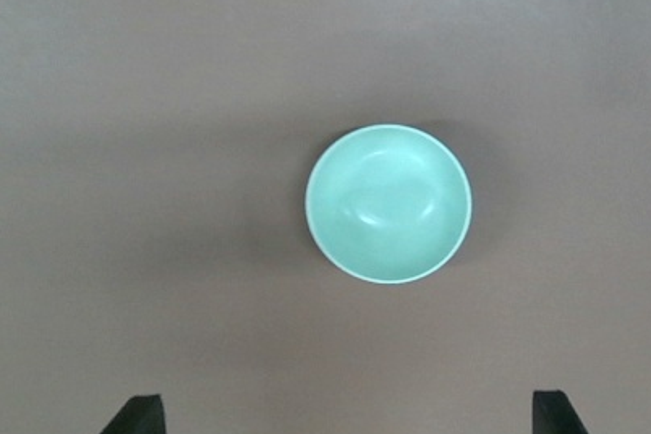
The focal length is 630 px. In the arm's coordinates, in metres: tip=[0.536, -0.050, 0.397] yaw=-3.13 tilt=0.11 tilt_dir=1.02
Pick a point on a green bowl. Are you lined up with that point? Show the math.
Green bowl: pixel (389, 201)
Spot straight below the gripper: (399, 152)
Error right in the picture ≈ -0.010 m
Error up in the picture ≈ -0.044 m
Picture right, in the arm's axes = (cos(yaw), sin(yaw)) = (cos(-3.13), sin(-3.13)) = (-1.000, -0.012)
Picture up, in the arm's axes = (-sin(yaw), cos(yaw)) = (0.012, -1.000)
Move = error right · picture right + error up · picture up = -0.010 · (-1.000, -0.012) + (-0.044) · (0.012, -1.000) = (0.009, 0.044) m
Target = tip + move = (0.536, -0.050) + (0.009, 0.044) = (0.545, -0.006) m
Length of the move = √(0.009² + 0.044²) = 0.045 m
Lined up (within 0.02 m)? 0.045 ≥ 0.02, so no
